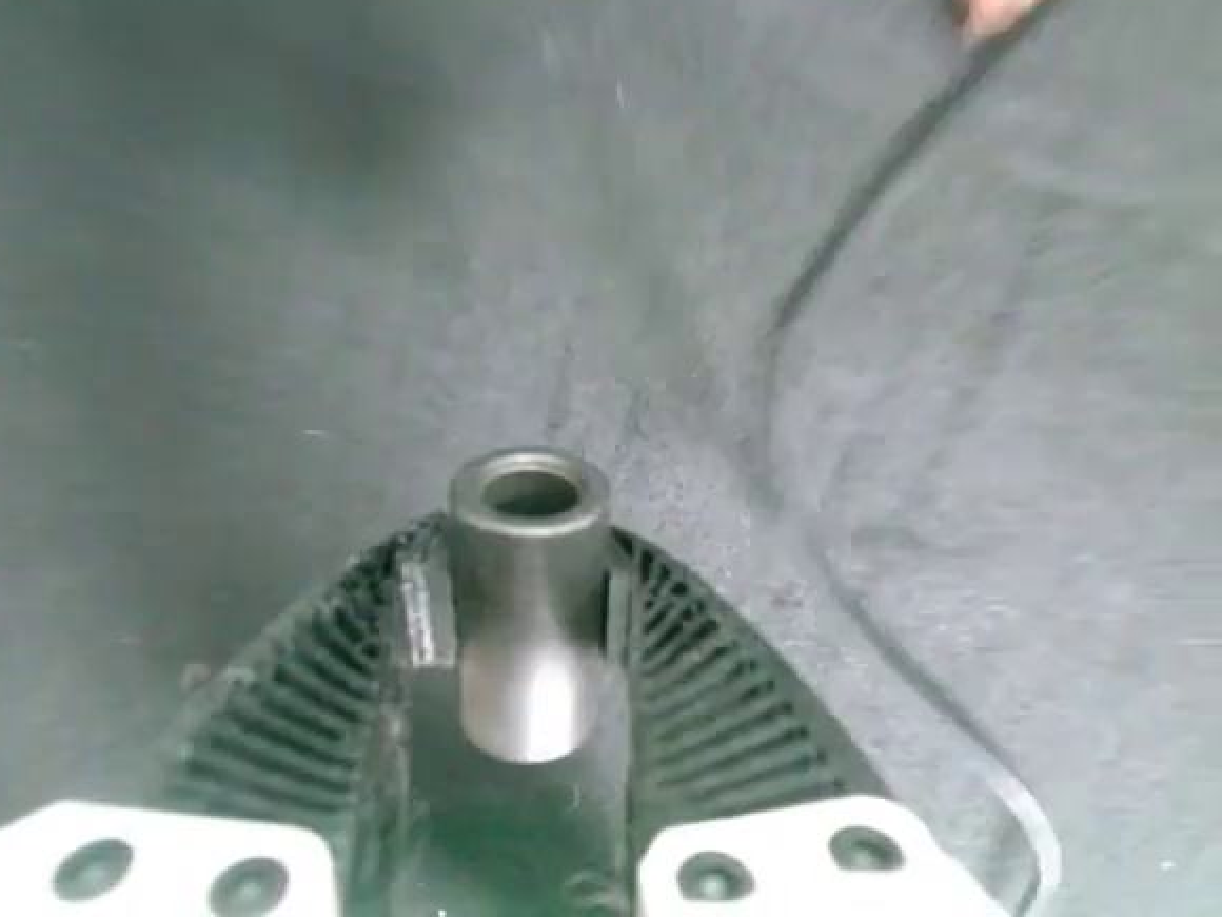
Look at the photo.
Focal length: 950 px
Tell me if the dark grey cylindrical metal sleeve seen at column 531, row 532 would slide into a 0.008 m opening without touching the sides.
=> No
how long the dark grey cylindrical metal sleeve seen at column 531, row 532 is? (in meters) No need to be exact.
=> 0.04
